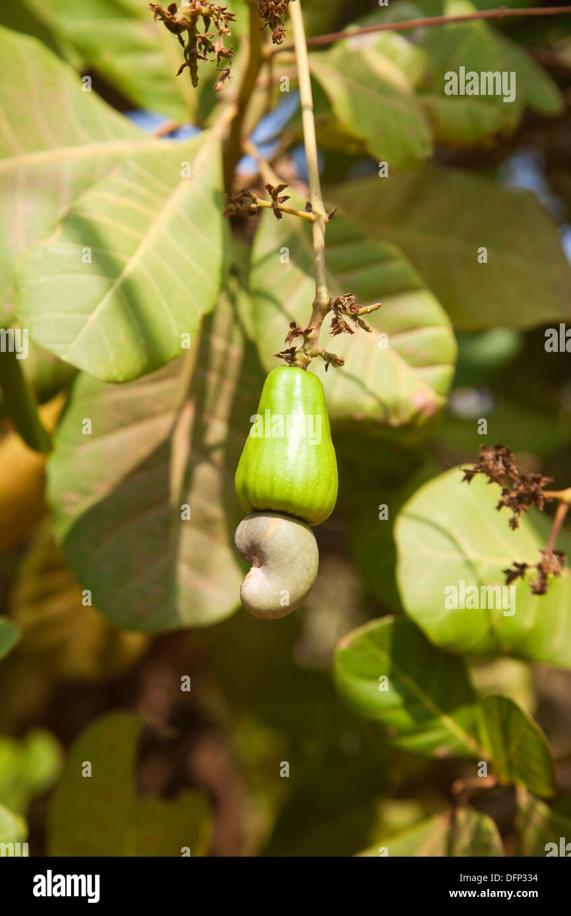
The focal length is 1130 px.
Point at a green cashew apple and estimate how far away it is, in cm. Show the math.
Position in the image: (289, 450)
Edge pixels: (287, 514), (293, 368)
Span in pixels = √((293 − 287)² + (514 − 368)²) = 146 px
Actual span ≈ 4.7 cm
Distance from the camera = focal length × actual span / span in pixels = 1130 × 4.7 / 146 = 36.4 cm
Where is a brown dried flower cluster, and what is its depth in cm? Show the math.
Position in the image: (335, 329)
Edge pixels: (285, 361), (380, 302)
Span in pixels = √((380 − 285)² + (361 − 302)²) = 112 px
Actual span ≈ 3.7 cm
Distance from the camera = focal length × actual span / span in pixels = 1130 × 3.7 / 112 = 37.3 cm
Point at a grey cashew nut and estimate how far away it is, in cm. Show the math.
Position in the image: (276, 563)
Edge pixels: (276, 512), (276, 617)
Span in pixels = 617 − 512 = 105 px
Actual span ≈ 3.3 cm
Distance from the camera = focal length × actual span / span in pixels = 1130 × 3.3 / 105 = 35.5 cm
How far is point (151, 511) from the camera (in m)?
0.540
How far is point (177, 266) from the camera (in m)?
0.453
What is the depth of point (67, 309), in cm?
41.8
